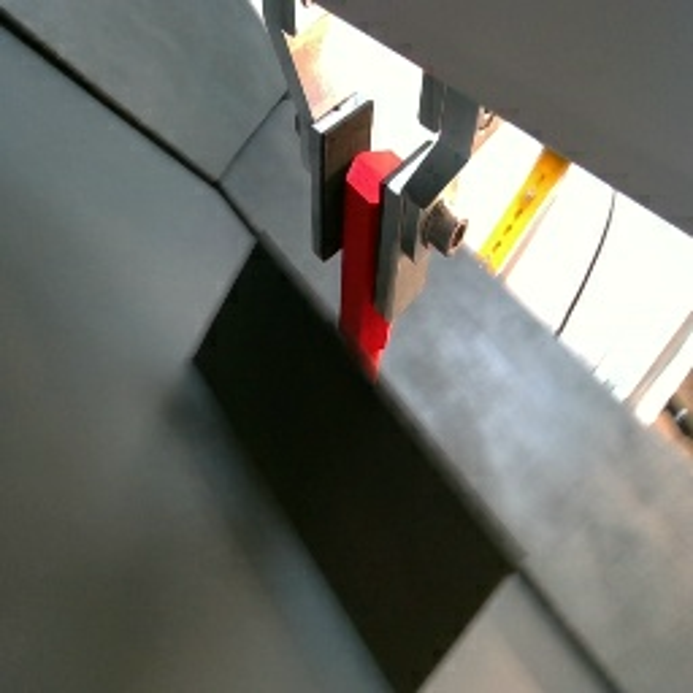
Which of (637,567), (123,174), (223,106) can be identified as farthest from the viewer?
(223,106)

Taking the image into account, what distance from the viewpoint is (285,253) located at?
1.468ft

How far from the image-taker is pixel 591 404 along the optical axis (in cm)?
40.1

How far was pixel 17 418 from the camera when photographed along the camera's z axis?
0.091 metres

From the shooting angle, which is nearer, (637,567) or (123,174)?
(123,174)

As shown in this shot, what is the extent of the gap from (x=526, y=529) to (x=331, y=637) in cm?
26.4

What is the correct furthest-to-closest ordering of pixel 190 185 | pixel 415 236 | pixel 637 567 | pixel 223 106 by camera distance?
pixel 223 106 > pixel 190 185 > pixel 637 567 > pixel 415 236

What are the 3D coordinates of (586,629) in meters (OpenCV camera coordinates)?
(0.177, 0.150, 0.299)

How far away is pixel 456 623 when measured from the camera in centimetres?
11.6

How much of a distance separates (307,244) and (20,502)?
15.54 inches

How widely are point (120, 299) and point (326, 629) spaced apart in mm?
115

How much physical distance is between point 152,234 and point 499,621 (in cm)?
24.5

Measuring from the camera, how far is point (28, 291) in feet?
0.402

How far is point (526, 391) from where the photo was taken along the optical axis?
1.304 feet

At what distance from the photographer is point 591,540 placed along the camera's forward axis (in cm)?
33.2

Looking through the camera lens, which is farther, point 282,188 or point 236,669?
point 282,188

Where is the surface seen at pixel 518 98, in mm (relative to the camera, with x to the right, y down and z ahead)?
(28, -29, 65)

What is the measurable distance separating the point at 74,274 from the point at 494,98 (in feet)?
0.466

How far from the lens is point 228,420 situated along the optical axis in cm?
15.7

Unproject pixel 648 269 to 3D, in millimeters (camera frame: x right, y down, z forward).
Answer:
(361, -70, 489)

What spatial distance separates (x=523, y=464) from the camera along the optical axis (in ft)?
1.176

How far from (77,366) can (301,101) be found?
0.084 m
